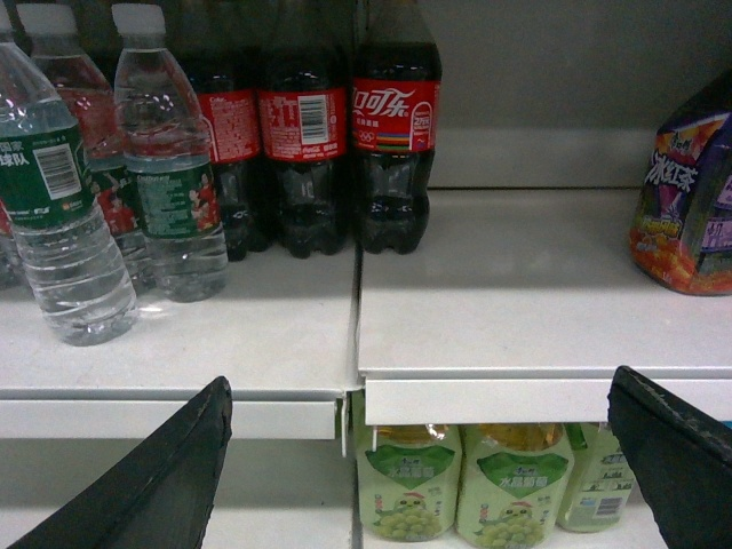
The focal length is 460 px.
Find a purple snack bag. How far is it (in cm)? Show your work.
Location: (686, 195)
Edges: (679, 106), (679, 292)
Apparent span = 292 − 106 = 186 px
Actual span ≈ 15.6 cm
Distance from the camera = focal length × actual span ÷ apparent span = 460 × 15.6 ÷ 186 = 38.6 cm
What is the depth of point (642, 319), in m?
0.359
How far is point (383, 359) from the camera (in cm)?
31.4
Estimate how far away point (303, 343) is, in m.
0.348
